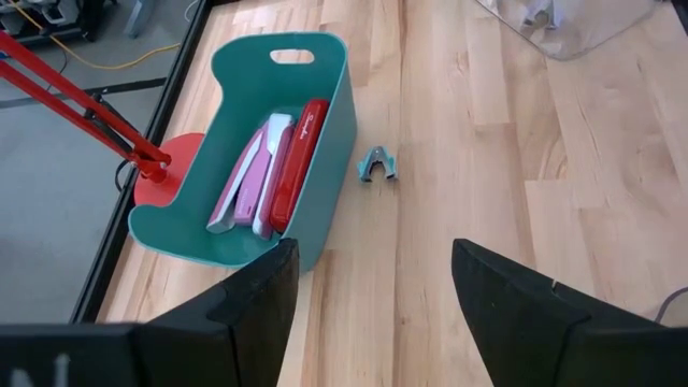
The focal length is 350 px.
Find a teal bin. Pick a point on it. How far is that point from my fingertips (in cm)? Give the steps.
Where the fingertips would meet: pixel (379, 257), depth ~ 11.0 cm
Teal bin: pixel (269, 86), depth ~ 47.2 cm
Ahead = object depth - fingertip depth = 47.2 - 11.0 = 36.2 cm
Right of the fingertips ~ -11.6 cm
Down from the fingertips ~ -16.9 cm
Total distance = sqrt(ahead**2 + right**2 + down**2) = sqrt(36.2**2 + (-11.6)**2 + (-16.9)**2) = 41.6 cm
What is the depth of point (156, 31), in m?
2.379
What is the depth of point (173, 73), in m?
0.614
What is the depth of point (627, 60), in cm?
41.3
